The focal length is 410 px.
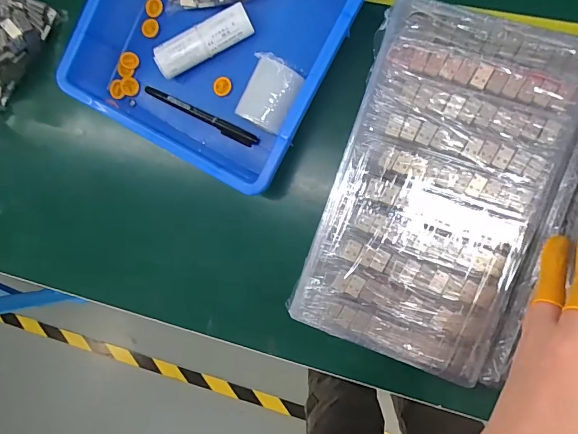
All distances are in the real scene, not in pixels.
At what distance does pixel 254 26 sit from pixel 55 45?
239 millimetres

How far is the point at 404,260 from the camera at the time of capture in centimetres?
34.8

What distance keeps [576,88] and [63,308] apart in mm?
1493

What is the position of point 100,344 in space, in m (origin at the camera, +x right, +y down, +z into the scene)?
(-0.640, 0.431, 1.395)

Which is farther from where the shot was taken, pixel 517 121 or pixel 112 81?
pixel 112 81

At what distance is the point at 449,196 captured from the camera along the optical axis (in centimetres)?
34.1

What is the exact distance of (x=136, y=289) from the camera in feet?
1.67

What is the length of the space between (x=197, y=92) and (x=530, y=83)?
1.045 ft

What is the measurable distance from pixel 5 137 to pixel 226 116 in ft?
0.94

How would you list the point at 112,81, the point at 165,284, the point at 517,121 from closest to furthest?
the point at 517,121 < the point at 112,81 < the point at 165,284

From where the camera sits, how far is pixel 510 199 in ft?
1.09

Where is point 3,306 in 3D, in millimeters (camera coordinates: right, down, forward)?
(-790, 247, 1138)

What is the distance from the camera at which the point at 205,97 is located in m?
0.45

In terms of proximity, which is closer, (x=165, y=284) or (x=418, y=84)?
(x=418, y=84)

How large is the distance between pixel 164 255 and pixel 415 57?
0.36 meters

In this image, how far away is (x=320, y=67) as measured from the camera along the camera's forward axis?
37.2 cm

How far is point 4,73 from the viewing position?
457 mm

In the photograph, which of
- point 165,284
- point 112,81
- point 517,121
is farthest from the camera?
point 165,284

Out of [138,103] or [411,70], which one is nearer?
[411,70]

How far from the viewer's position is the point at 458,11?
0.33m

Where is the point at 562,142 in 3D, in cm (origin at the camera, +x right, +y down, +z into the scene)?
(21.6, -5.9, 32.6)

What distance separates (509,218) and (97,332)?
4.683 feet

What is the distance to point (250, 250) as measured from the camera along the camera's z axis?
48.2cm
